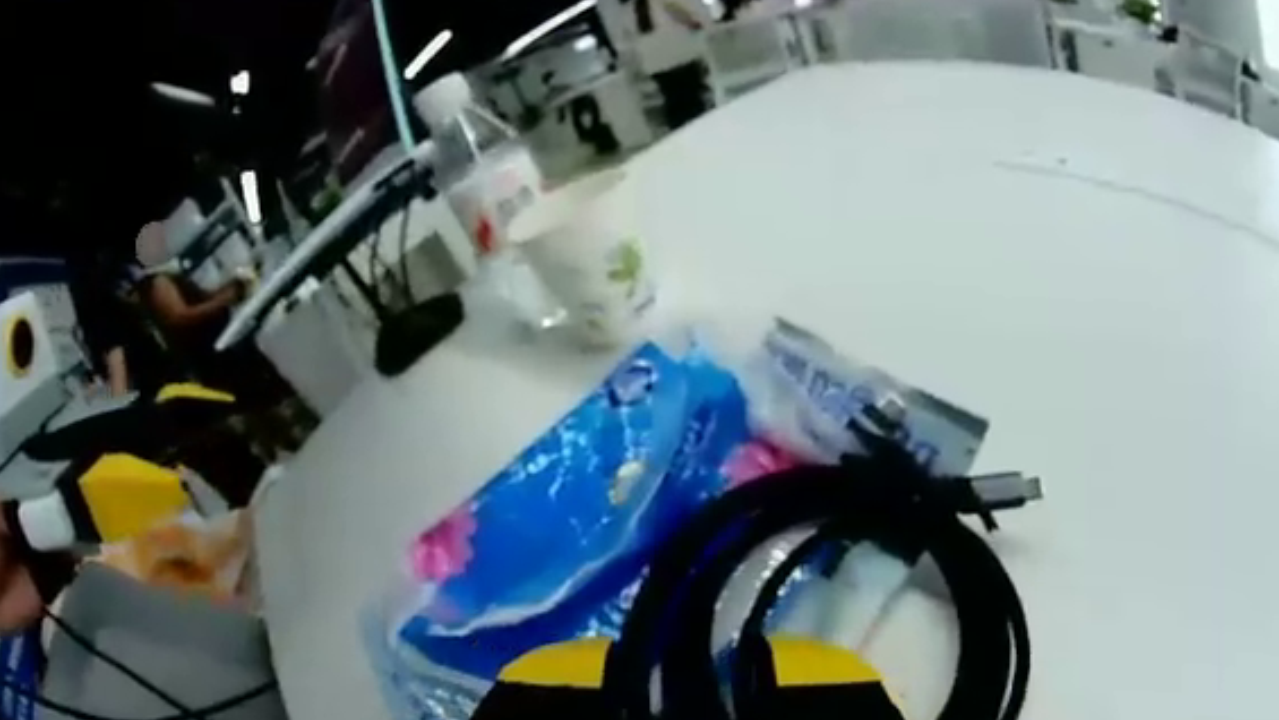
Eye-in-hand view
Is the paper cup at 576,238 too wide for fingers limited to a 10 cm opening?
no
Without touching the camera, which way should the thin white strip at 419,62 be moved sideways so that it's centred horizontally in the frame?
right
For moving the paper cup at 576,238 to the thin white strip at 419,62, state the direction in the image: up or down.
up
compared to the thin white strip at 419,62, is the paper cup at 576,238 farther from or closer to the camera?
closer
